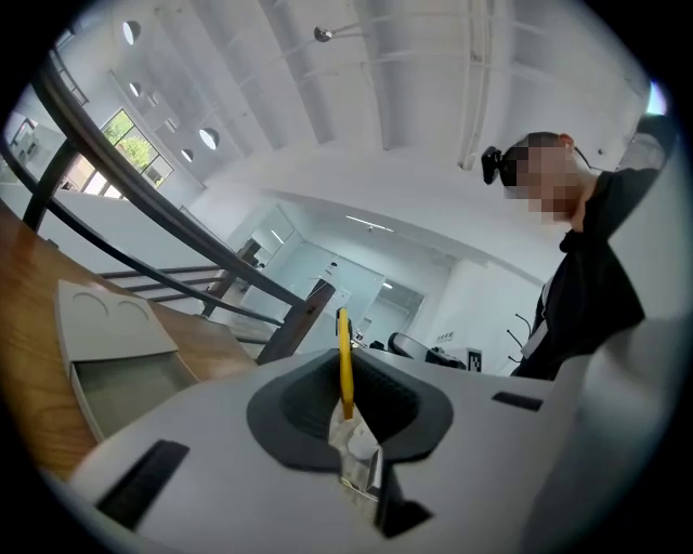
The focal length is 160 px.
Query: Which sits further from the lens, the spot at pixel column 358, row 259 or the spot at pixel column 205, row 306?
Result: The spot at pixel column 358, row 259
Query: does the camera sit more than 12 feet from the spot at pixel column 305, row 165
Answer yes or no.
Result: No
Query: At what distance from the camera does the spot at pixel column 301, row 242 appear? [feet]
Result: Approximately 14 feet
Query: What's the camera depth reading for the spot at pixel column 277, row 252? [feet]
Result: Approximately 12 feet
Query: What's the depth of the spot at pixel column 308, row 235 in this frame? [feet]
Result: Approximately 14 feet
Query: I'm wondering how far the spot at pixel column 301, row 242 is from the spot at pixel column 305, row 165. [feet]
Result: Approximately 7 feet
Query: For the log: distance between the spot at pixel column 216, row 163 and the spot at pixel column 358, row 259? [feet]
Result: Approximately 19 feet
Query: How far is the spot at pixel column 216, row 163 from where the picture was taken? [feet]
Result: Approximately 13 feet
